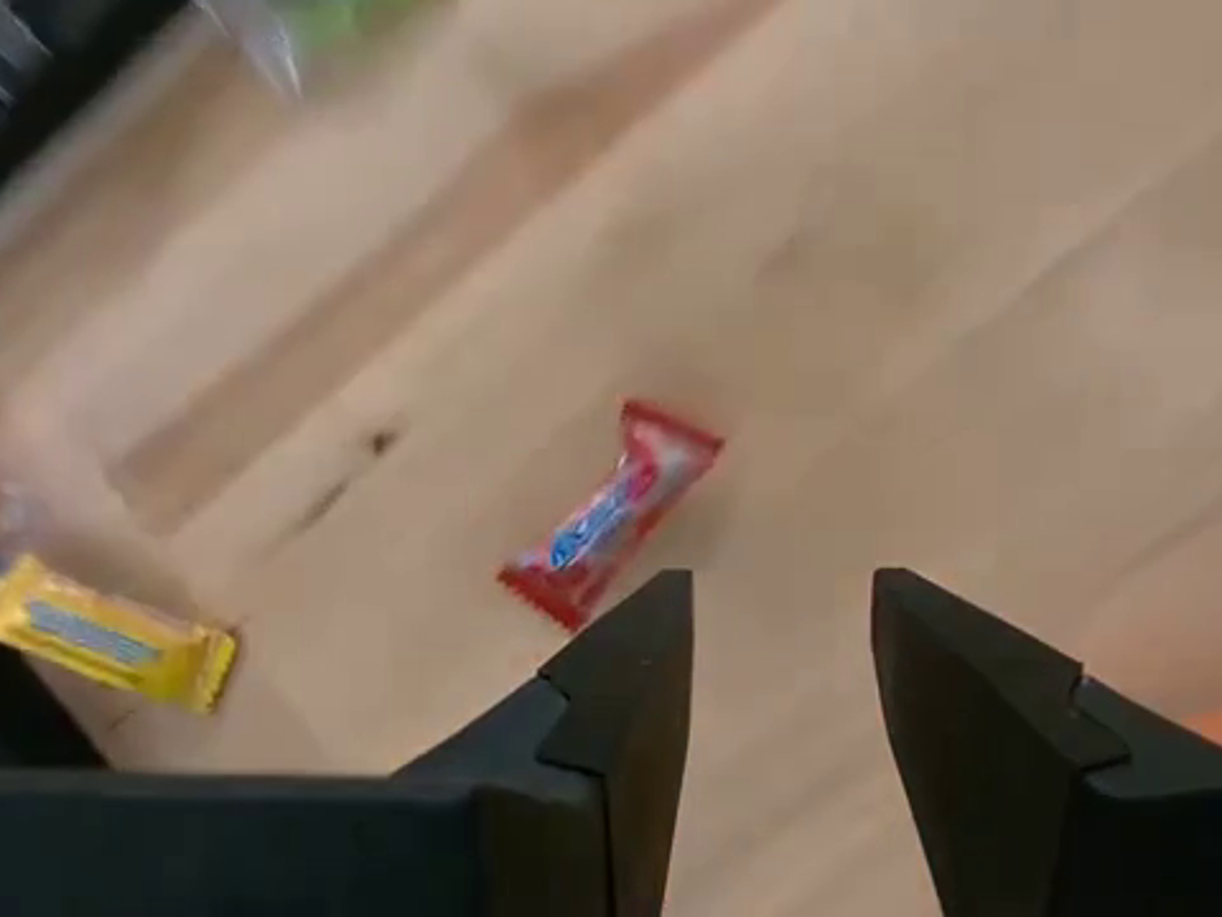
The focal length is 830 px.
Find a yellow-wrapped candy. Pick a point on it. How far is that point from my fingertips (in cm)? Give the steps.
Where the fingertips would meet: at (794, 610), depth ≈ 11.0 cm
Yellow-wrapped candy: at (148, 653), depth ≈ 21.5 cm
Forward = object depth − fingertip depth = 21.5 − 11.0 = 10.5 cm
Right of the fingertips ≈ -16.0 cm
Down from the fingertips ≈ 3.0 cm
Straight-line distance = √(forward² + right² + down²) = √(10.5² + (-16.0)² + 3.0²) = 19.4 cm
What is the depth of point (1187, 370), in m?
0.19
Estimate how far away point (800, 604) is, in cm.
20.2
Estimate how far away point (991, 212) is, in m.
0.19
